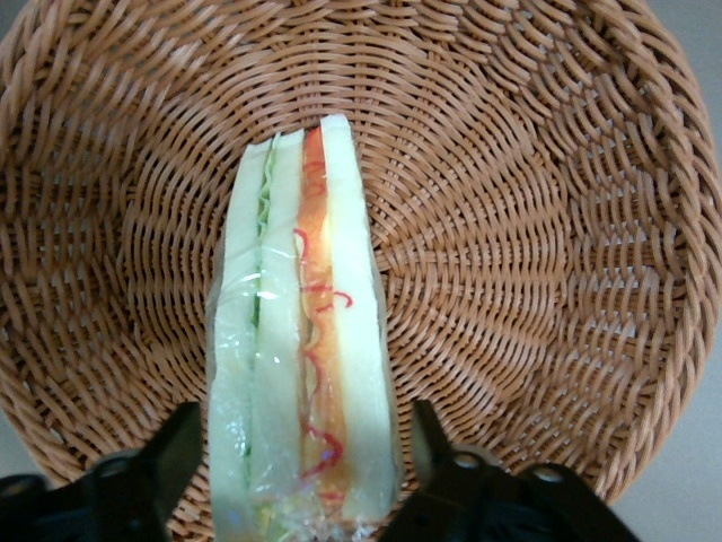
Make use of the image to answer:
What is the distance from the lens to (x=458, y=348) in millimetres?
209

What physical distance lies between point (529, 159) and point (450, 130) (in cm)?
3.8

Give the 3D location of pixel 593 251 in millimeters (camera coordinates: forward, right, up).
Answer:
(199, 105, 12)

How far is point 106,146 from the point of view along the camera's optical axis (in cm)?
18.9

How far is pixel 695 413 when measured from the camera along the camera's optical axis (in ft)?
0.781

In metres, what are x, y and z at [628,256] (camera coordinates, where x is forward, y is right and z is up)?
(0.183, 0.111, 0.008)

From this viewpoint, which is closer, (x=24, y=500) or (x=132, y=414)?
(x=24, y=500)

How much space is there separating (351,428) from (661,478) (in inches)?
9.00

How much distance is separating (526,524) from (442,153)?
0.147 metres

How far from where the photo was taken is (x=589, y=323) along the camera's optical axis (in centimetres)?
19.9

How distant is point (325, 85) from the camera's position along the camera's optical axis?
0.194 m

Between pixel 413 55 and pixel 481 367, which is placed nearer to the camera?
pixel 413 55

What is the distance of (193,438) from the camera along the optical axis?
0.472 feet

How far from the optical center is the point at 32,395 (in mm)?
179

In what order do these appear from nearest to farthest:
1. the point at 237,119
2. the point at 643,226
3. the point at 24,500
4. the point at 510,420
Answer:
the point at 24,500, the point at 643,226, the point at 237,119, the point at 510,420

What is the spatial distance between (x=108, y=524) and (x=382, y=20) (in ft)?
0.652

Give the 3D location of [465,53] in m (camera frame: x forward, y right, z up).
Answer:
(0.190, 0.044, 0.098)

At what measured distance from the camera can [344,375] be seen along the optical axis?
12.0 cm

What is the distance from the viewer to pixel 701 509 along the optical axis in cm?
24.8

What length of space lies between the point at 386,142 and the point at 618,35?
0.093 meters

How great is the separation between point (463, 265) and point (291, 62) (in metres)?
0.118

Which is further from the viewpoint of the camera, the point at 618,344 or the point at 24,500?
the point at 618,344

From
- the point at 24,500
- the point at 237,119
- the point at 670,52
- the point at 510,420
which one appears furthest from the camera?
the point at 510,420
